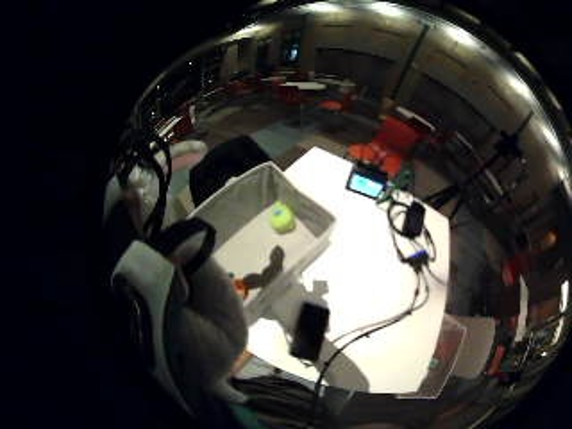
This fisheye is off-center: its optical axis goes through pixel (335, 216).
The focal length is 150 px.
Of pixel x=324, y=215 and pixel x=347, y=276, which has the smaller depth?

Pixel x=324, y=215, it seems.

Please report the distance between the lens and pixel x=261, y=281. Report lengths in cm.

Around 30.9 cm.

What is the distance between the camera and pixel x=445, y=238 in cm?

The camera is 51.7 cm from pixel x=445, y=238.

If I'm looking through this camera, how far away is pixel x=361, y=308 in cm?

It's about 33.7 cm away.

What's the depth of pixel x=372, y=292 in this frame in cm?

Pixel x=372, y=292 sits about 36.5 cm away.

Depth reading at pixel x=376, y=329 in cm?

Close to 30.6 cm.

